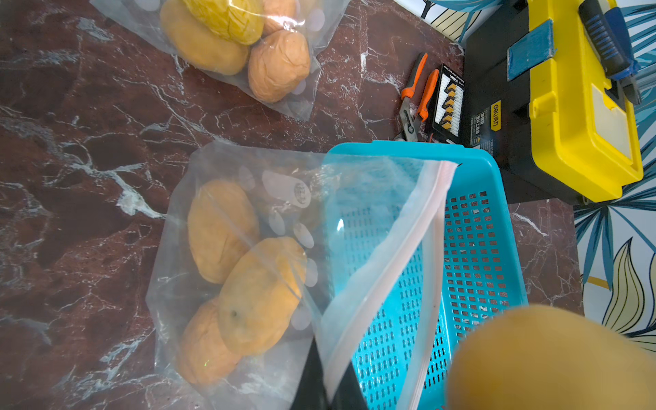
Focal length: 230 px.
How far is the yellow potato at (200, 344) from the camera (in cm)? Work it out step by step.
Physical size ≈ 5.3 cm
Edge pixels: (190, 320), (216, 381)
Apparent size = sqrt((216 - 190)^2 + (381 - 320)^2) = 66 px
Distance from the camera = focal length * physical size / apparent size = 230 * 5.3 / 66 = 18.5 cm
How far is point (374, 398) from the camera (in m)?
0.299
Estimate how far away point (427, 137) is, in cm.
41.5
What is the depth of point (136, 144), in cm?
24.7
